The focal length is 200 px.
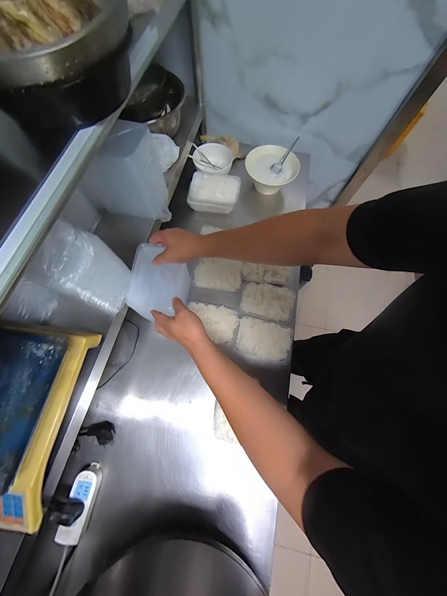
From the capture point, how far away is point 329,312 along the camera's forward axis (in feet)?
4.513

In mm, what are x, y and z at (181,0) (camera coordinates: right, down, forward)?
(-112, -796, 546)

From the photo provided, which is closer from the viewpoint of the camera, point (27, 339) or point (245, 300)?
point (27, 339)

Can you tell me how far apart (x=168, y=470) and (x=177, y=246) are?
0.554 metres

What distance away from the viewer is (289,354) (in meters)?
0.590

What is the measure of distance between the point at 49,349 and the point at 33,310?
5.39 inches

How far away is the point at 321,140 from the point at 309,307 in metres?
0.916

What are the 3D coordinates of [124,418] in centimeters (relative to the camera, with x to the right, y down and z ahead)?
(-26.5, 32.2, 54.4)

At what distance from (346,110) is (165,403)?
3.774ft

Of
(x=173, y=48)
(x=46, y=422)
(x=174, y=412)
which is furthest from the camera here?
(x=173, y=48)

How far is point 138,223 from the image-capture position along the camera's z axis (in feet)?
2.361

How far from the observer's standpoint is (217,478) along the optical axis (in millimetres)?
517

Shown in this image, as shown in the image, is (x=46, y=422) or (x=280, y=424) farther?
(x=46, y=422)

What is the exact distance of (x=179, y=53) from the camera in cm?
64.8

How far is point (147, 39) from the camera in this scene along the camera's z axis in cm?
40.0

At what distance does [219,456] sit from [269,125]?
3.899 feet

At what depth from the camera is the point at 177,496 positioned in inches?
19.72

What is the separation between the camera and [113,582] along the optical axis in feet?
1.547

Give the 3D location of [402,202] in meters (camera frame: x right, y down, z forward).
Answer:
(0.228, -0.121, 0.260)

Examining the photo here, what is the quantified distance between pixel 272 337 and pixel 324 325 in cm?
98.0

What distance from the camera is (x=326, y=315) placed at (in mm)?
1385

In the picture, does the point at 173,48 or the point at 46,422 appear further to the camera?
the point at 173,48

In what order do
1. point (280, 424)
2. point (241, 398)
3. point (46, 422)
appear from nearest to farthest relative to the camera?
point (280, 424), point (241, 398), point (46, 422)
